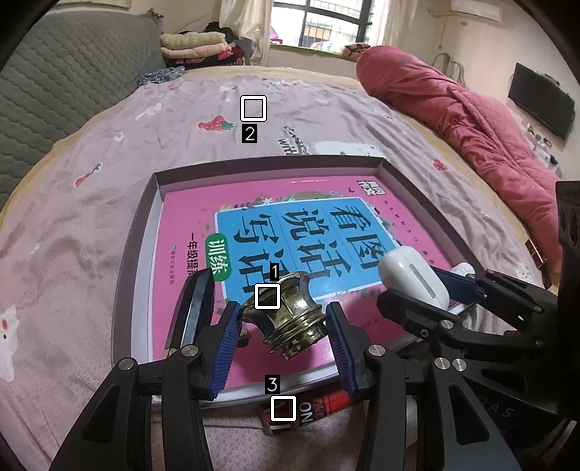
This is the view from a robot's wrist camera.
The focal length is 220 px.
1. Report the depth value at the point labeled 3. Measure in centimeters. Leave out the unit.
11.0
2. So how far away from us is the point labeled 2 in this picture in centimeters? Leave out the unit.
45.8
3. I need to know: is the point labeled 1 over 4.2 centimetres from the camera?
Yes.
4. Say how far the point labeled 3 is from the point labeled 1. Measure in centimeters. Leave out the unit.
7.9
